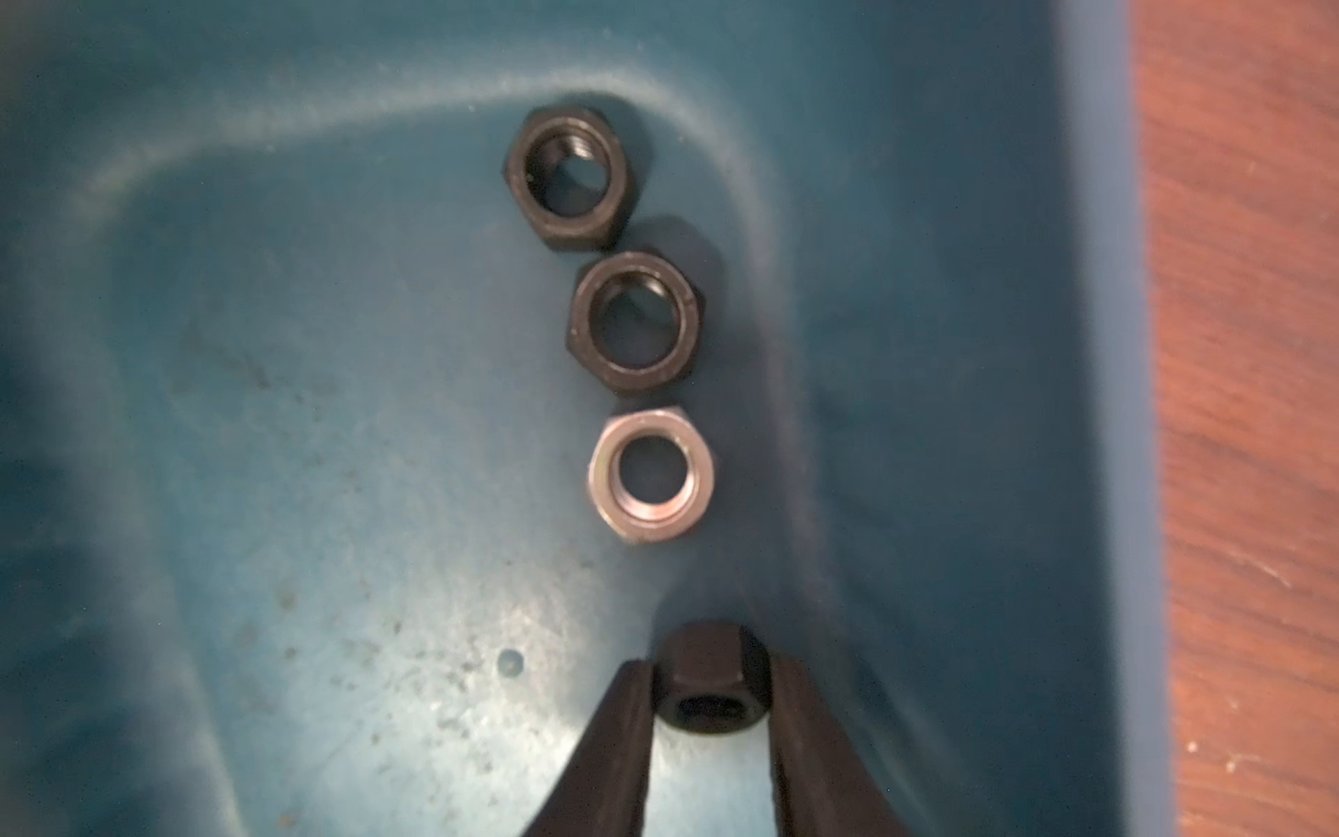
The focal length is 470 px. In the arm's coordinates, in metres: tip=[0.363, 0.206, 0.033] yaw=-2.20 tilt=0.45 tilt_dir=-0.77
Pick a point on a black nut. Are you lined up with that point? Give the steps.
Black nut: at (713, 667)
Going straight down, the gripper lands at: (717, 694)
Offset right in the picture ≈ -0.002 m
Offset up in the picture ≈ 0.011 m
Picture right, in the arm's axes = (cos(yaw), sin(yaw)) = (cos(-2.20), sin(-2.20)) = (-0.589, -0.808)
Picture up, in the arm's axes = (-sin(yaw), cos(yaw)) = (0.808, -0.589)
Move = offset right · picture right + offset up · picture up = -0.002 · (-0.589, -0.808) + 0.011 · (0.808, -0.589) = (0.010, -0.005) m
New position = tip + move = (0.363, 0.206) + (0.010, -0.005) = (0.373, 0.201) m
Length of the move = √(0.010² + (-0.005)²) = 0.011 m
Lined up (within 0.02 m)? 0.011 < 0.02, so yes
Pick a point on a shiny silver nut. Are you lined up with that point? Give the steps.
Shiny silver nut: at (644, 521)
Going straight down, the gripper lands at: (717, 694)
Offset right in the picture ≈ -0.015 m
Offset up in the picture ≈ 0.034 m
Picture right, in the arm's axes = (cos(yaw), sin(yaw)) = (cos(-2.20), sin(-2.20)) = (-0.589, -0.808)
Picture up, in the arm's axes = (-sin(yaw), cos(yaw)) = (0.808, -0.589)
Move = offset right · picture right + offset up · picture up = -0.015 · (-0.589, -0.808) + 0.034 · (0.808, -0.589) = (0.036, -0.008) m
New position = tip + move = (0.363, 0.206) + (0.036, -0.008) = (0.399, 0.198) m
Length of the move = √(0.036² + (-0.008)²) = 0.037 m
Lined up (within 0.02 m)? 0.037 ≥ 0.02, so no
